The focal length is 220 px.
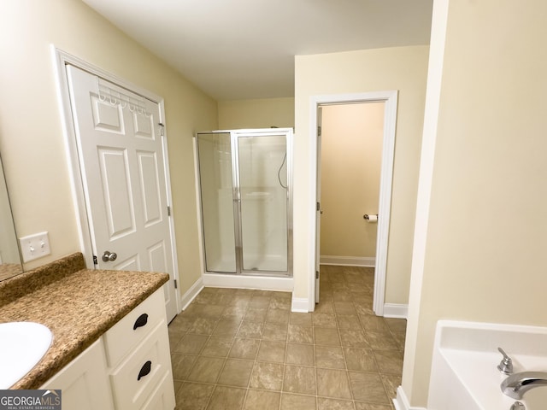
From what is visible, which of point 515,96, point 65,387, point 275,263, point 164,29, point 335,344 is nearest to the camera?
point 65,387

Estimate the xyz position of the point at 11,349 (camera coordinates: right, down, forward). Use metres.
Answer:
(-0.84, 0.46, 0.71)

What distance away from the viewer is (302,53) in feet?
6.11

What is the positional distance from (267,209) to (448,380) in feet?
7.41

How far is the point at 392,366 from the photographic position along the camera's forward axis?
1.58 metres

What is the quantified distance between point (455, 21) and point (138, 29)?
1804 millimetres

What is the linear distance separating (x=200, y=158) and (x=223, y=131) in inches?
16.6

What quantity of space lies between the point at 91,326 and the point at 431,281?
1418mm

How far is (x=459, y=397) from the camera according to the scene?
96 cm

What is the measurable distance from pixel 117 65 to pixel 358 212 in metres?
3.01

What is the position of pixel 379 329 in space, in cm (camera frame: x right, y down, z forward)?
(94, 111, 197)

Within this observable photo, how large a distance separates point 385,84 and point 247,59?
1.19 m

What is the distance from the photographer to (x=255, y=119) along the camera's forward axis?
3.11 m

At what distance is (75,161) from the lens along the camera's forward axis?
3.97ft

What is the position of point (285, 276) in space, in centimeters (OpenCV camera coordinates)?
(15, 85, 264)

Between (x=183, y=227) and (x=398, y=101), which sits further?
(x=183, y=227)

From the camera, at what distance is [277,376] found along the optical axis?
1.52m

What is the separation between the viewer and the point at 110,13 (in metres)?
1.34

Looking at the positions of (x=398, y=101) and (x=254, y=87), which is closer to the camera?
(x=398, y=101)

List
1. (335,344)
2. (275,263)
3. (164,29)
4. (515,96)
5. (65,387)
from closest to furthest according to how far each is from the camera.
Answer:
(65,387) < (515,96) < (164,29) < (335,344) < (275,263)

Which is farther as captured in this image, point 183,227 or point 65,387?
point 183,227

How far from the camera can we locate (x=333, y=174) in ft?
10.3

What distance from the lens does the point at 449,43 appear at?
0.90 metres
